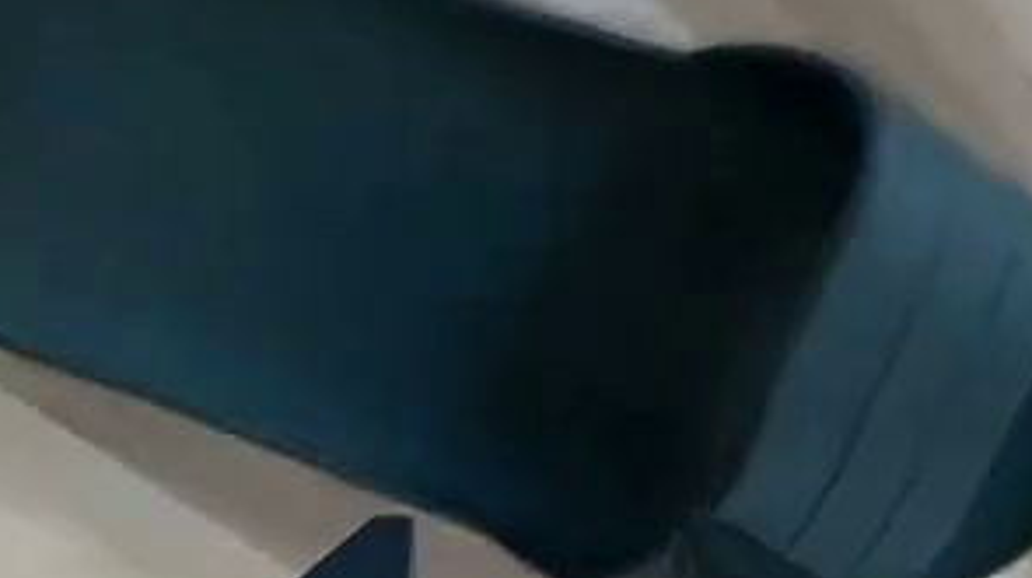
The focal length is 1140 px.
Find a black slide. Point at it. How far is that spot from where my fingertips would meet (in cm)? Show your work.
Where the fingertips would meet: at (560, 556), depth ≈ 10.9 cm
Black slide: at (596, 281), depth ≈ 20.9 cm
Ahead = object depth − fingertip depth = 20.9 − 10.9 = 10.0 cm
Right of the fingertips ≈ 1.6 cm
Down from the fingertips ≈ -3.3 cm
Total distance = √(ahead² + right² + down²) = √(10.0² + 1.6² + (-3.3)²) = 10.7 cm
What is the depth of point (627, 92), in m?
0.20
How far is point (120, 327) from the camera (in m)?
0.20
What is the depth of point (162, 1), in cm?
19.1
